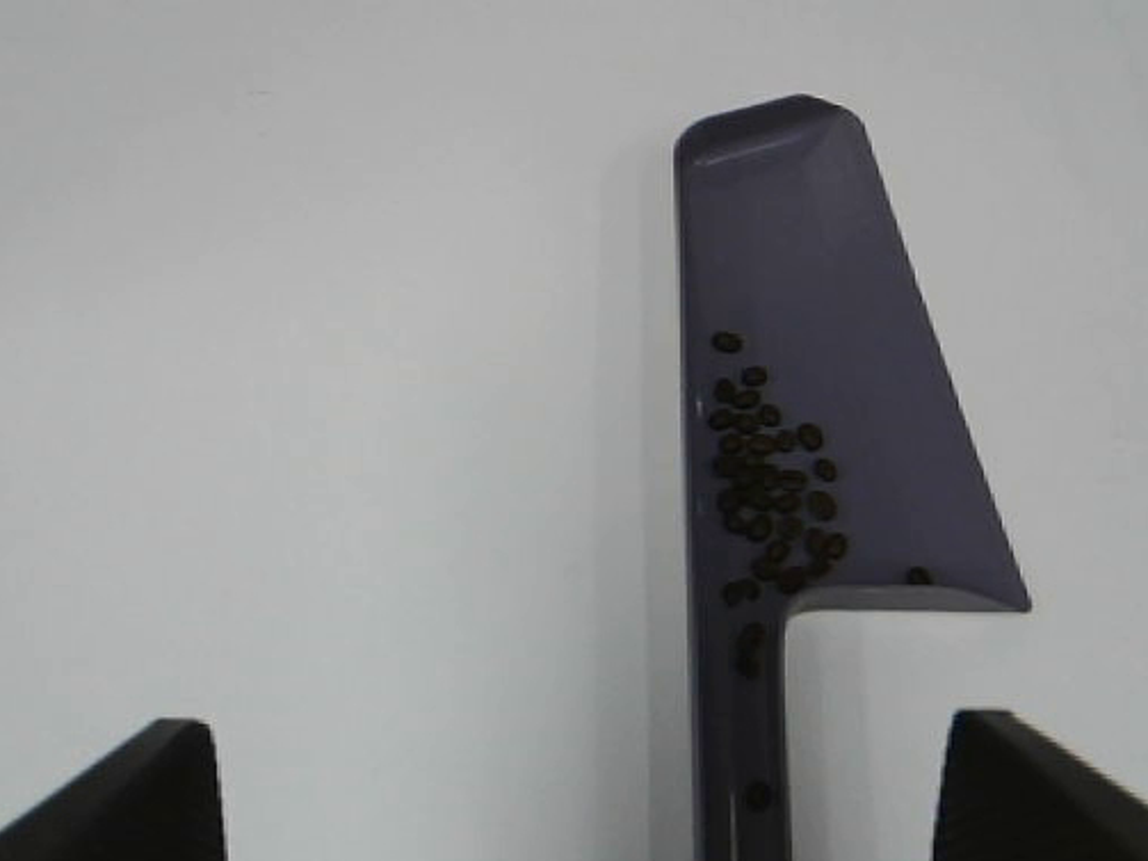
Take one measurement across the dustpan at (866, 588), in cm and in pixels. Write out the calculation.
Real size ~ 12.1 cm
Endpoints: (688, 594), (1024, 584)
Apparent size = sqrt((1024 - 688)**2 + (594 - 584)**2) = 336 px
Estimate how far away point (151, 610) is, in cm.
40.4
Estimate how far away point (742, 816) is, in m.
0.371
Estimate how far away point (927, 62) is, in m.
0.508
